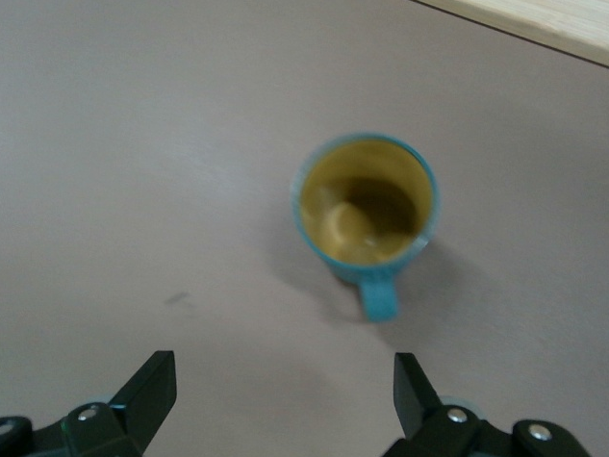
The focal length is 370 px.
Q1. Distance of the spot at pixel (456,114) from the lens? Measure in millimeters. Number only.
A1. 323

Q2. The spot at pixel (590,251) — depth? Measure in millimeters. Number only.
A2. 273

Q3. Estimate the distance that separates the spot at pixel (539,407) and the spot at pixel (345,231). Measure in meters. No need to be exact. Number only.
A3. 0.18

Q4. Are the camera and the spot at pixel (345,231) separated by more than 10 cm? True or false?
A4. True.

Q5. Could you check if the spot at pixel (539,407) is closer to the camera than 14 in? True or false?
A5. True.

